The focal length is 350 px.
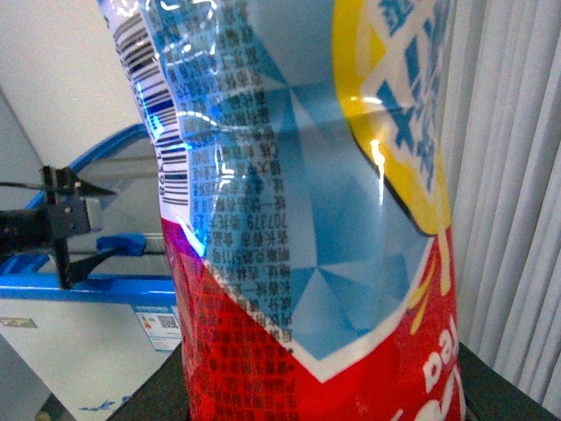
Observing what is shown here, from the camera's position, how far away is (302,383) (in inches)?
2.26

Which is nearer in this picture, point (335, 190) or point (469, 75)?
point (335, 190)

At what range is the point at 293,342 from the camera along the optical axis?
58 mm

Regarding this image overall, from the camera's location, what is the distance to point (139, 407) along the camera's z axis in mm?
60

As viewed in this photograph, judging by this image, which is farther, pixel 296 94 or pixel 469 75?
pixel 469 75

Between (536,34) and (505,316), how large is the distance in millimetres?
367

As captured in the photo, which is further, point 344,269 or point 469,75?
point 469,75

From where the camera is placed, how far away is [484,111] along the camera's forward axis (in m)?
0.464

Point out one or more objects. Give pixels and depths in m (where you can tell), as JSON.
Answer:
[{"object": "fridge", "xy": [87, 284]}, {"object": "drink", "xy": [299, 218], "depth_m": 0.058}]

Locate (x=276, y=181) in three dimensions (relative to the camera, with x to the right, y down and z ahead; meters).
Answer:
(-0.001, -0.005, 0.058)

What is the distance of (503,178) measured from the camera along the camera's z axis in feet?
1.482

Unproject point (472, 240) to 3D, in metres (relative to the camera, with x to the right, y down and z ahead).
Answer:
(0.302, 0.041, 0.548)

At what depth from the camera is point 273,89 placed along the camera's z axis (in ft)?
0.186

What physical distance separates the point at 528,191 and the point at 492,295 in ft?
0.593

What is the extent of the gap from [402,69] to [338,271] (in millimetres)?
36

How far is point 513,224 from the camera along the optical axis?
44.9 centimetres

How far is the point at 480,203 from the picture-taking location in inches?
20.10

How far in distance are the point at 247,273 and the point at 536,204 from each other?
0.475m
